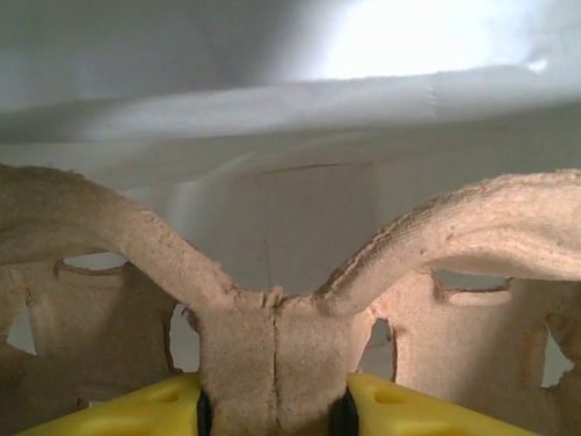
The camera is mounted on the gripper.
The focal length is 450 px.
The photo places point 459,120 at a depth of 283 millimetres.
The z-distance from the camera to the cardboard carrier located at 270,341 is 72 millimetres.
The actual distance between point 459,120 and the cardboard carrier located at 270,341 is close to 250 millimetres.
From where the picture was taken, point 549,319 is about 112 millimetres away.
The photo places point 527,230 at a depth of 75 millimetres.
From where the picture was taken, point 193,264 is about 69 millimetres away.
